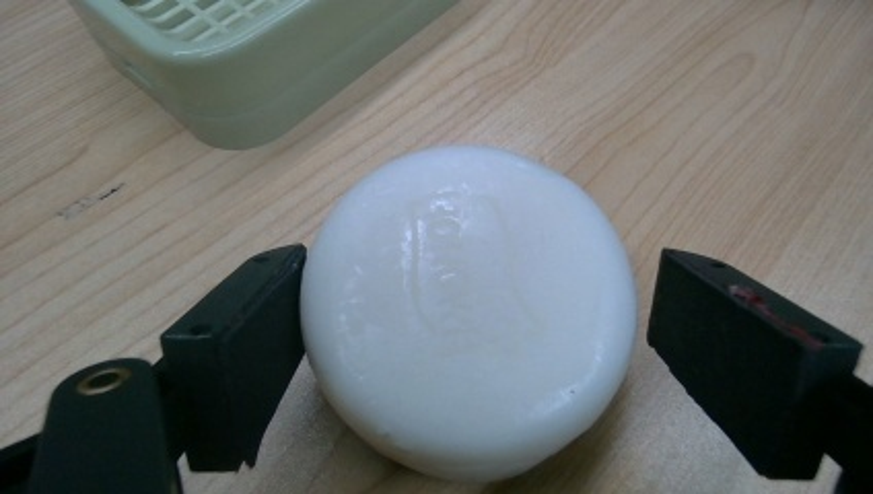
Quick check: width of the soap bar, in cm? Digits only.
5.9
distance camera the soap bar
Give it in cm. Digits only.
7.9
